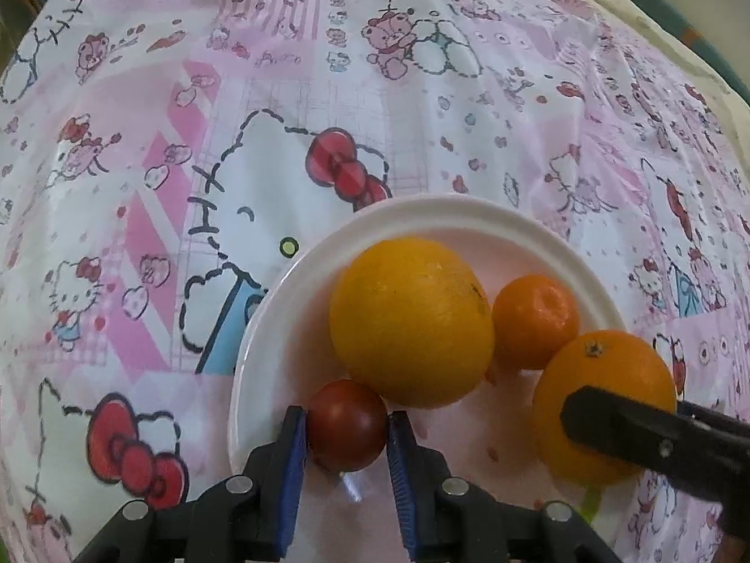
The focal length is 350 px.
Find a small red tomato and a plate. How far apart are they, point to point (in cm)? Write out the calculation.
Small red tomato: pixel (348, 417), depth ≈ 11.1 cm
Plate: pixel (348, 559), depth ≈ 11.4 cm
Difference in the image plane ≈ 6.0 cm
Depth difference = 11.4 − 11.1 = 0.3 cm
Total distance = √(difference in the image plane² + depth difference²) = √(6.0² + 0.3²) = 6.0 cm
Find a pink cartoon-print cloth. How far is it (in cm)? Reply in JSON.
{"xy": [178, 130], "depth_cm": 13.3}
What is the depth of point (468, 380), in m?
0.11
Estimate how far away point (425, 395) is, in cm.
10.8
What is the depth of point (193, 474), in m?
0.11
